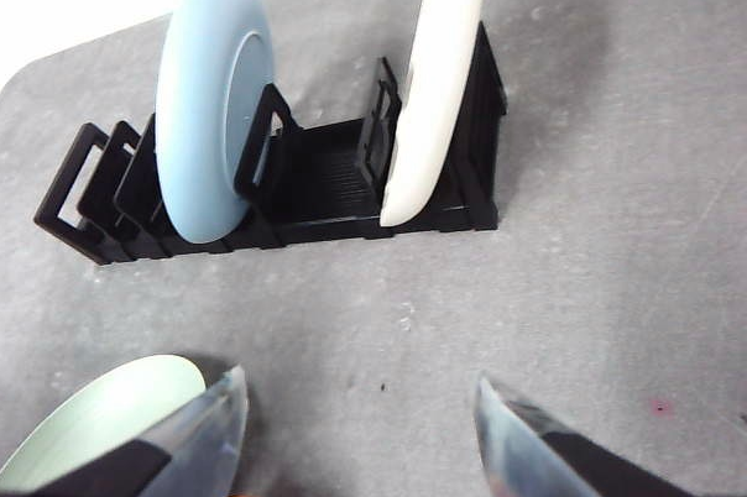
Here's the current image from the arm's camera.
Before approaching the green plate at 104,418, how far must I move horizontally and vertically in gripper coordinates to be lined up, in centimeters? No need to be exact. left: 20, down: 19
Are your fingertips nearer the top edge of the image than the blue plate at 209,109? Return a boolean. false
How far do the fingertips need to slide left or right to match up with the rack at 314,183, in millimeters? left: 39
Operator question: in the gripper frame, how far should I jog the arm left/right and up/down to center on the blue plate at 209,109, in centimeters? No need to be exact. left: 9, up: 5
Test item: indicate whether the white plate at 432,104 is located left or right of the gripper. right
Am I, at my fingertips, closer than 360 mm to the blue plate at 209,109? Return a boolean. true
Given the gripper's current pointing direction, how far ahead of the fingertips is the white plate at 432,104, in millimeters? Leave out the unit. 161
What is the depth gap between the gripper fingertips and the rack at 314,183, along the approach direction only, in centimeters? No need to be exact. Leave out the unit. 36
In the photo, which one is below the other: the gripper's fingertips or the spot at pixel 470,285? the gripper's fingertips
